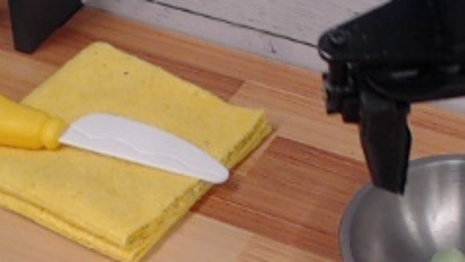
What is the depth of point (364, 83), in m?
0.370
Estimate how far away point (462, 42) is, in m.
0.353
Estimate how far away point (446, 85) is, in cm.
37.7
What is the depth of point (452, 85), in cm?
37.7
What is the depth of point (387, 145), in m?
0.383
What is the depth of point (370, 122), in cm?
37.3
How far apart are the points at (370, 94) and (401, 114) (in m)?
0.012
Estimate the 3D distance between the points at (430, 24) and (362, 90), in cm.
2.9
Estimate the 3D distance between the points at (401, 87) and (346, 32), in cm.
2.6
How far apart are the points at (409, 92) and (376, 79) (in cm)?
1.4
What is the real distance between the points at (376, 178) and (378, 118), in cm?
3.4
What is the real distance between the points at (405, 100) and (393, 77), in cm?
1.1
